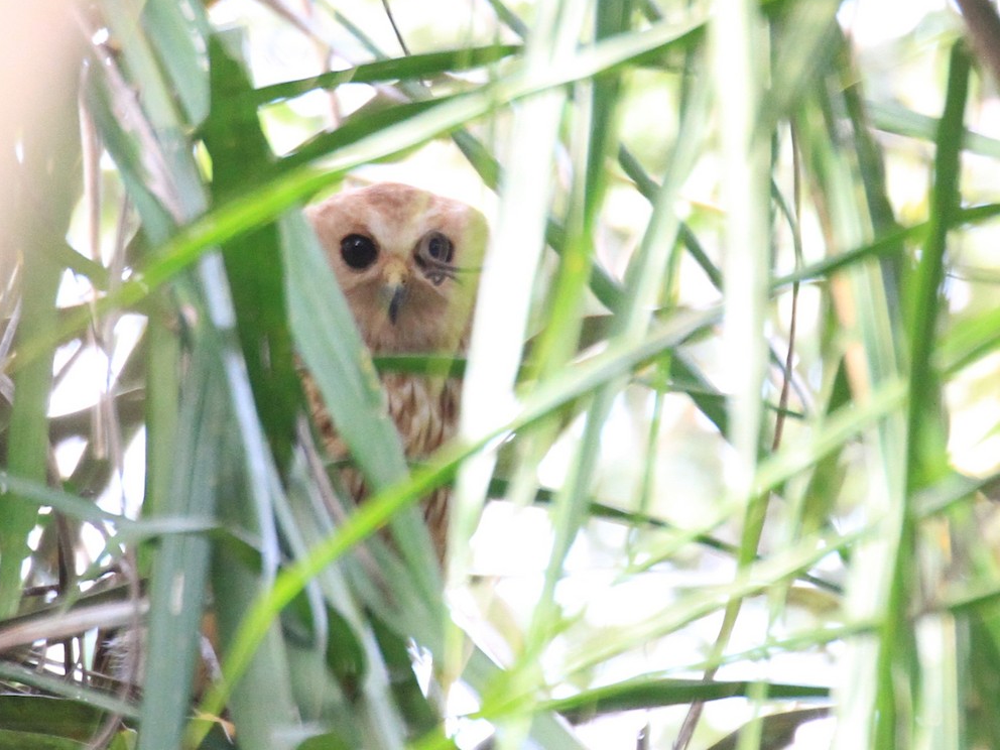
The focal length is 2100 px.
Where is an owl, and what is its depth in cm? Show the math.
Position in the image: (405, 308)
Edges: (397, 185), (438, 555)
Size in the image = sqrt((438 - 397)^2 + (555 - 185)^2) = 372 px
True size ≈ 26.0 cm
Distance from the camera = focal length * true size / size in the image = 2100 * 26.0 / 372 = 146.8 cm
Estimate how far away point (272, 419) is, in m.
0.87
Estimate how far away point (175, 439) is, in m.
0.88
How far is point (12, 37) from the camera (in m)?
0.90
